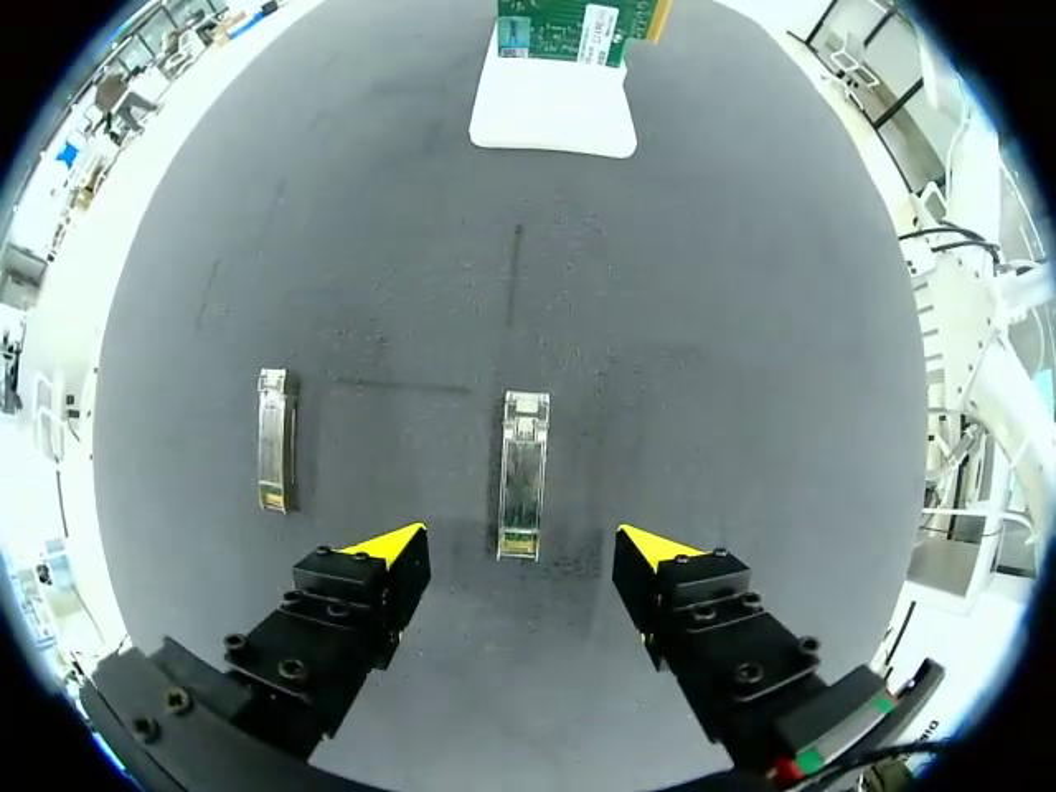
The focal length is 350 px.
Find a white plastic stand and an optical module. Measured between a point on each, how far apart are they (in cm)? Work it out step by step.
White plastic stand: pixel (553, 121), depth ≈ 12.9 cm
Optical module: pixel (523, 471), depth ≈ 11.5 cm
Offset across the image ≈ 16.1 cm
Depth offset = 12.9 - 11.5 = 1.4 cm
Straight-line distance = √(offset across the image² + depth offset²) = √(16.1² + 1.4²) = 16.2 cm
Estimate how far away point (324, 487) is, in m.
0.115
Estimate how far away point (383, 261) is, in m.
0.124
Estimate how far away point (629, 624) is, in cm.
11.6
